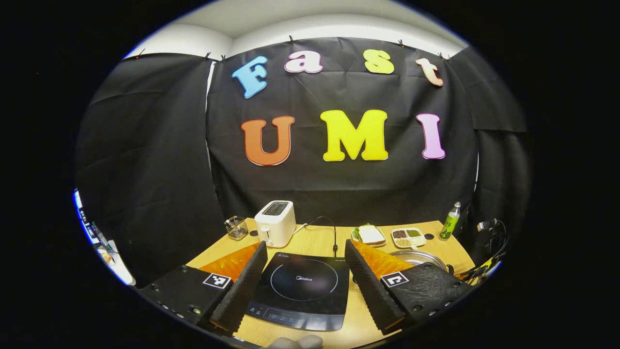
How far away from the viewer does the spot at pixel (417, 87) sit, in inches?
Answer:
It's 22.9 in away.
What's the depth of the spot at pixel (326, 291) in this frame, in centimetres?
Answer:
About 29.7 cm from the camera.
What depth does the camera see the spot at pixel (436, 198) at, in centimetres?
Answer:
Approximately 66.4 cm.
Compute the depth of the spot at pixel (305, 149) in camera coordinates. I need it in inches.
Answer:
Roughly 30.9 in.
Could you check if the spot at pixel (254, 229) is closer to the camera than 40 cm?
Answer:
No
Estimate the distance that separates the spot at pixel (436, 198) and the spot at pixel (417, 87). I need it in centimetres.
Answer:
About 75.1 cm, straight-line.
